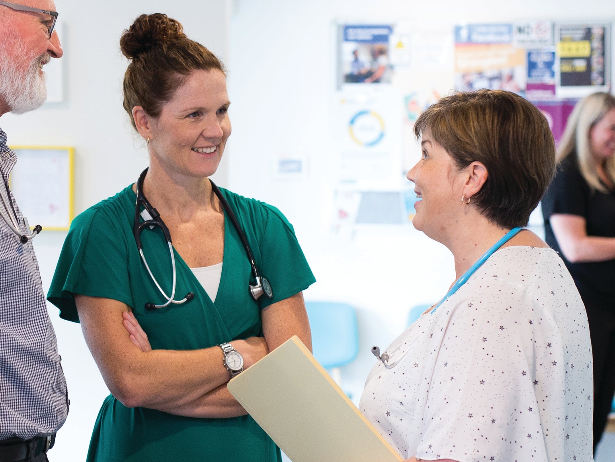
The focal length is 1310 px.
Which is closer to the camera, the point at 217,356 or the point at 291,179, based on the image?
the point at 217,356

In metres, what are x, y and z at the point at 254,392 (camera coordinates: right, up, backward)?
(-0.07, -0.22, -1.82)

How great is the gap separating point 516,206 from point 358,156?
4.41 metres

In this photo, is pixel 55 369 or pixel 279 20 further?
pixel 279 20

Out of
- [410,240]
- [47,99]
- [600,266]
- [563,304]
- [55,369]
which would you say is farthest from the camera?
[410,240]

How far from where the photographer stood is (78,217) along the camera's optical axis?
217 centimetres

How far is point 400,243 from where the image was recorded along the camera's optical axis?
611cm

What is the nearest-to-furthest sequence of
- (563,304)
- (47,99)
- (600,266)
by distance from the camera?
(563,304)
(47,99)
(600,266)

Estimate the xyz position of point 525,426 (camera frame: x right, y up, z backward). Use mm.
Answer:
(258, -234, -1607)

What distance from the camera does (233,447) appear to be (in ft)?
7.25

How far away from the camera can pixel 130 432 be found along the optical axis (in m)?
2.17

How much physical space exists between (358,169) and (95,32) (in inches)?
83.4

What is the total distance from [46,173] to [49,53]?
2304mm

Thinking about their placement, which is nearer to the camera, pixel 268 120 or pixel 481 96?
pixel 481 96

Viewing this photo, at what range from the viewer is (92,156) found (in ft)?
14.1

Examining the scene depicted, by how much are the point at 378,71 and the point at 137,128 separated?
3969 mm

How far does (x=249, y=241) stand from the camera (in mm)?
2287

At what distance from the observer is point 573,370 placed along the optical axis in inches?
66.3

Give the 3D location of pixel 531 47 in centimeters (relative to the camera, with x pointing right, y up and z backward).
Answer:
(101, 83, -613)

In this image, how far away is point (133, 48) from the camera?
2.26 meters

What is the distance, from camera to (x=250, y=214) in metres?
2.32

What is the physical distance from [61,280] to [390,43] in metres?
4.16

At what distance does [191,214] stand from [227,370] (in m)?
0.29
